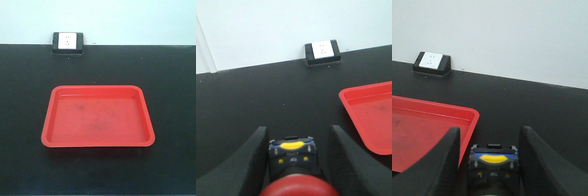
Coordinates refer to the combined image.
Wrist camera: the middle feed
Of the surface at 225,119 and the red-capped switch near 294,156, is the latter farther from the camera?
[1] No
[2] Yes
[1]
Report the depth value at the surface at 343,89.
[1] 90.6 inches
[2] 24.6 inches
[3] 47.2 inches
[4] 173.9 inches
[2]
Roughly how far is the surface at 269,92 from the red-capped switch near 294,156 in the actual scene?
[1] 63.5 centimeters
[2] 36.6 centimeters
[1]
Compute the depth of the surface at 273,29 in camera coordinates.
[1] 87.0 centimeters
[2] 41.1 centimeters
[1]
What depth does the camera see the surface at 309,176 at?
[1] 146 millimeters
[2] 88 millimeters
[2]
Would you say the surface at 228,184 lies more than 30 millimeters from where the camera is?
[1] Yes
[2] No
[1]
